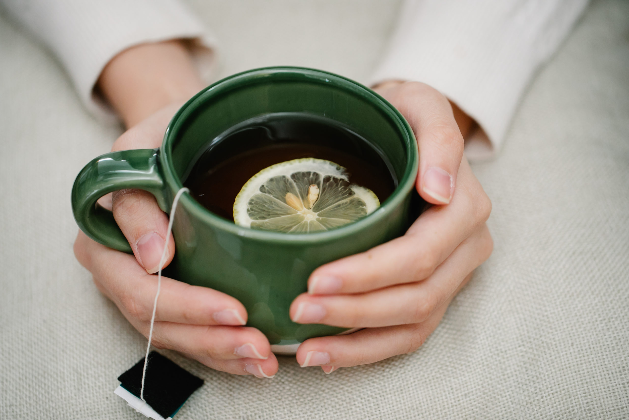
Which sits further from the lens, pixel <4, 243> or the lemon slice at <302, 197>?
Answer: pixel <4, 243>
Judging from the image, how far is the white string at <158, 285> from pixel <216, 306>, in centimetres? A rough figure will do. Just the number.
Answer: 3
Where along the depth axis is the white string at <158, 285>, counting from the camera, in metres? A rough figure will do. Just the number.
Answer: 0.23
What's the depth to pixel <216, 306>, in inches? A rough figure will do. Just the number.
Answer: 9
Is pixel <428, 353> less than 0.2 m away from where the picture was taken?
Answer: No.
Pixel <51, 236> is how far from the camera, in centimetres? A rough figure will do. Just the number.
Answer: 31
